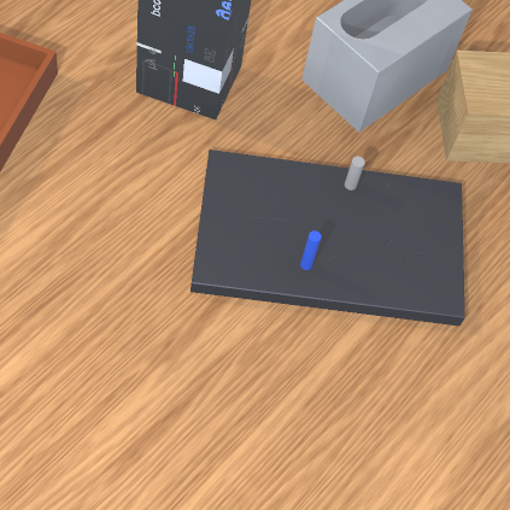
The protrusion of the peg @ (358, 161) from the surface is 2 cm.
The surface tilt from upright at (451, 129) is 0°.
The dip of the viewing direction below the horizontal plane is 59°.
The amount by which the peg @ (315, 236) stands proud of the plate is 3 cm.
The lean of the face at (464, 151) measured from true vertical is 0°.
